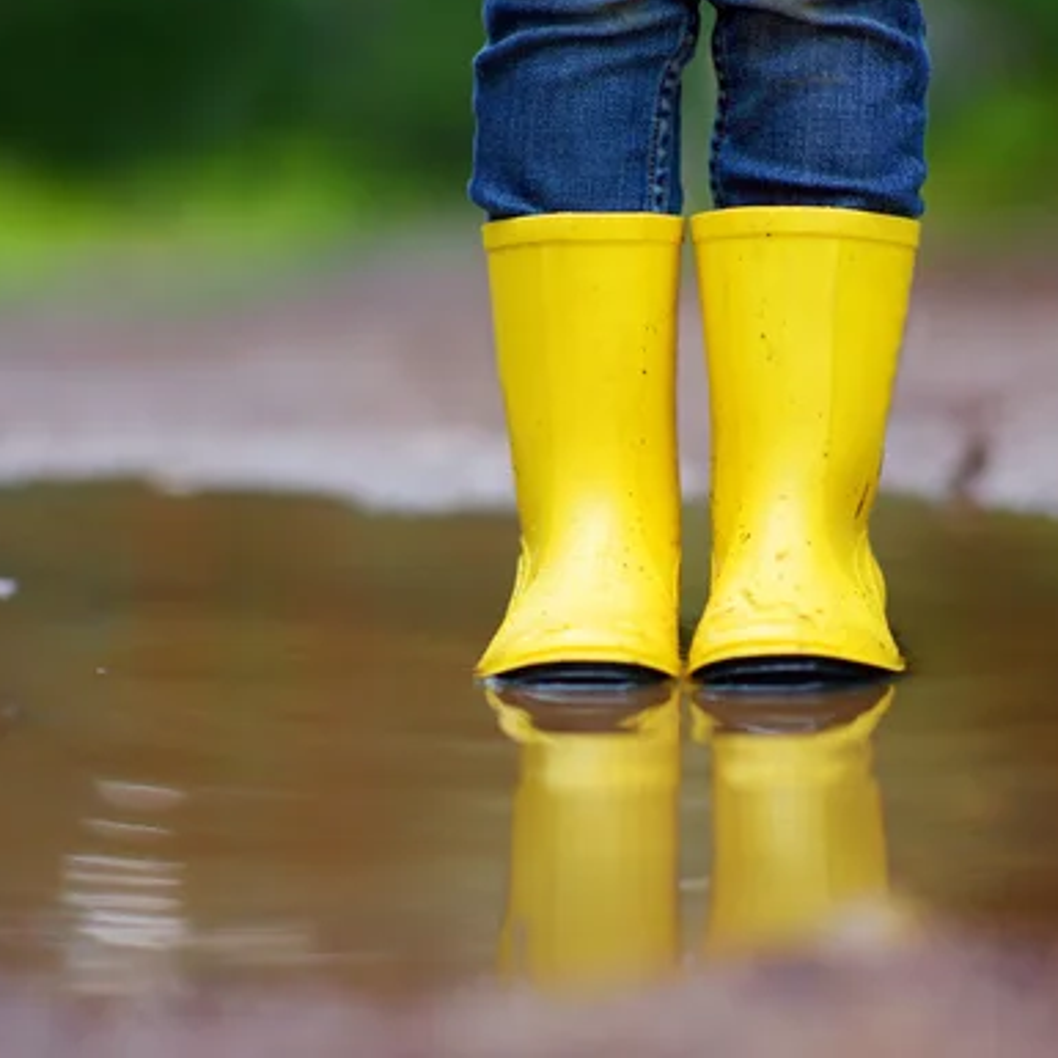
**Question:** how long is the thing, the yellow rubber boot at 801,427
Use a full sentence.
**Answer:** The object referred to as the yellow rubber boot at 801,427 is roughly 19 cm long.

